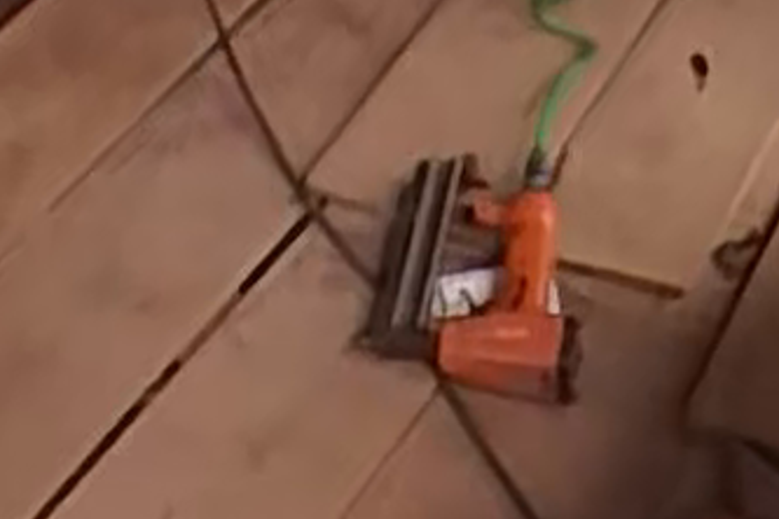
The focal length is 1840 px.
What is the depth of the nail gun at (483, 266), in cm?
153.5
